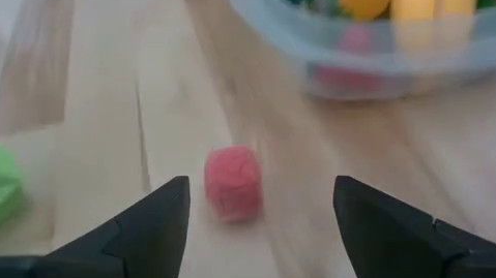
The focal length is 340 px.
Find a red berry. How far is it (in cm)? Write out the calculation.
Position in the image: (233, 183)
Endpoints: (230, 147), (235, 222)
Span in the image = √((235 − 230)² + (222 − 147)²) = 75 px
Actual span ≈ 2.9 cm
Distance = focal length × actual span ÷ span in the image = 340 × 2.9 ÷ 75 = 13.1 cm
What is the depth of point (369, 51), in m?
0.136
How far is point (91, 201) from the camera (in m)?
0.154
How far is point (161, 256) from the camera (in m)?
0.076
